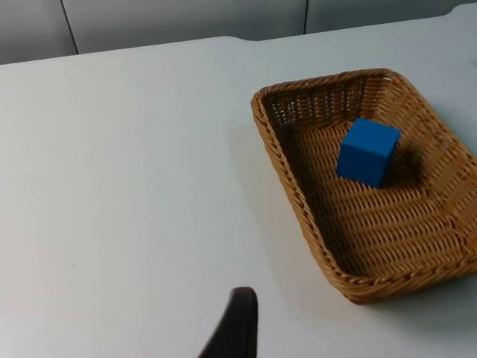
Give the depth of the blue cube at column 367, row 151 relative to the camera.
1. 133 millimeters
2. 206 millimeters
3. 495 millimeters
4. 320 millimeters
3.
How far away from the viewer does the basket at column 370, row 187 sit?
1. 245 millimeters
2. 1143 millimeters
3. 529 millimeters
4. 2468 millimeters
3.
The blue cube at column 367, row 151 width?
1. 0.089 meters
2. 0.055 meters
2.
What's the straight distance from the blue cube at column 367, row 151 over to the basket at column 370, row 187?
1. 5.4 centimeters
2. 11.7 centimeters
1.
